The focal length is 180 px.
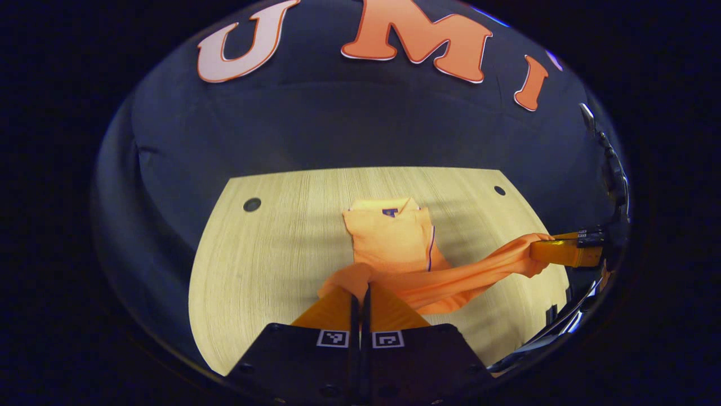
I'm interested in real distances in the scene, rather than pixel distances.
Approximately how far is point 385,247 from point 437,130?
40.2cm

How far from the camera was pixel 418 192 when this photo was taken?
1.648ft

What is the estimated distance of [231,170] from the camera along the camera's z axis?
44.1 centimetres

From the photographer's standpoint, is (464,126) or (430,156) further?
(430,156)

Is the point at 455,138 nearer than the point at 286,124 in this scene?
No

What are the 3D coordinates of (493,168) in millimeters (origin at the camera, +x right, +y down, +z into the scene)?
(587, -199, 626)

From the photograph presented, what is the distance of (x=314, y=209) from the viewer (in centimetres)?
43.6

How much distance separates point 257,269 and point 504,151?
2.948ft

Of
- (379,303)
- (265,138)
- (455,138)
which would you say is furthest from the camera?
(455,138)

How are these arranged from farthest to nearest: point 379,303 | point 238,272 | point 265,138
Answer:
point 265,138 → point 238,272 → point 379,303

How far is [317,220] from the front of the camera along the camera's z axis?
41.2 cm

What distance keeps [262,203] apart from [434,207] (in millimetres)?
474

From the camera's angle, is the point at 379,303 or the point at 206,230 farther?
the point at 206,230

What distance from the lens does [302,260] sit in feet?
1.11

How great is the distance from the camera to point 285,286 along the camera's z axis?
293mm

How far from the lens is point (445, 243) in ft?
1.23

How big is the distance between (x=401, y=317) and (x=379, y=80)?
0.45 meters

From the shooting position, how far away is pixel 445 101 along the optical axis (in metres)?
0.35

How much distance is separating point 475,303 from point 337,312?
329 mm

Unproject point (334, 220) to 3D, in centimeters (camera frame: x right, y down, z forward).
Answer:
(-6.2, 3.1, 41.2)

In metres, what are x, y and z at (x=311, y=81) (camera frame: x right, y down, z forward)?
(-0.102, -0.298, 0.275)

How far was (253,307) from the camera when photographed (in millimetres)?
249

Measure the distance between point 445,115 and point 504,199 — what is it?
1.297ft
